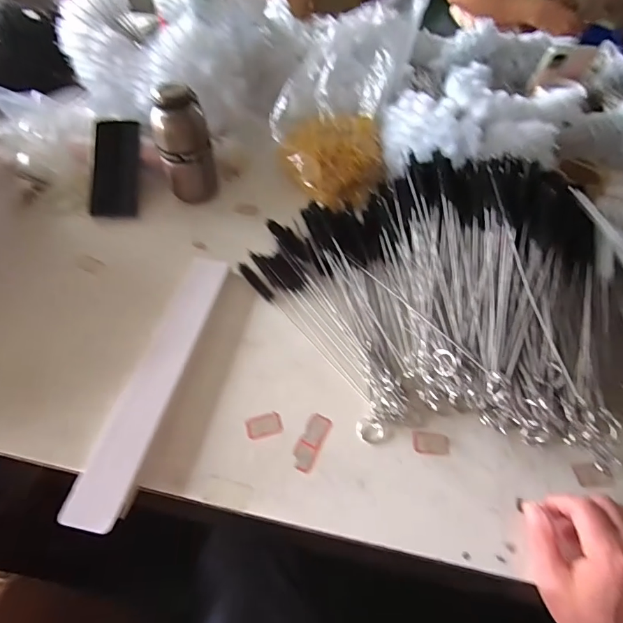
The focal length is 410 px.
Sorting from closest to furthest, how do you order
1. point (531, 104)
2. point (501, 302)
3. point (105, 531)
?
point (105, 531) < point (501, 302) < point (531, 104)

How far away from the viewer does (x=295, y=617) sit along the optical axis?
46.8 centimetres

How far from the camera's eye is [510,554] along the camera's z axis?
0.363 meters

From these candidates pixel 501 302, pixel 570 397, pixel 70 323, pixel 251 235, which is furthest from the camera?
pixel 251 235

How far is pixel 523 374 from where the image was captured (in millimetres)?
426

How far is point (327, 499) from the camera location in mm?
396

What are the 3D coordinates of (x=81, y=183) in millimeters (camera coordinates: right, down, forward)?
(-365, -203, 656)

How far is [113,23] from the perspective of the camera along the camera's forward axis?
2.271 feet

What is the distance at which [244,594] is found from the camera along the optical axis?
47.4cm

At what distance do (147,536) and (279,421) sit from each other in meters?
0.300

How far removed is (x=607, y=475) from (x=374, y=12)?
64.0 centimetres

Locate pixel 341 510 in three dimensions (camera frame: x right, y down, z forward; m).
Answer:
(0.028, 0.189, 0.388)

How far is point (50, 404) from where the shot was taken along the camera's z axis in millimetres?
488

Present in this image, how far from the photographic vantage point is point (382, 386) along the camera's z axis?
1.463 ft

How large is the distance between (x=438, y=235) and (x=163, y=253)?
39.9cm

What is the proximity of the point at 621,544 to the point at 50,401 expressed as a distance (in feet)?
1.906

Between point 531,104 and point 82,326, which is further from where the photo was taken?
point 531,104

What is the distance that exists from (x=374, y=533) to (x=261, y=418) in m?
0.158

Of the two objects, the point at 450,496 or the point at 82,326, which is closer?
the point at 450,496

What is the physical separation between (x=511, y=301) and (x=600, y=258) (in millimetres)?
142

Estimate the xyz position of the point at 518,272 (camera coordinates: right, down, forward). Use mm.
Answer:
(232, -44, 461)

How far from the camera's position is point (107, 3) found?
2.232ft
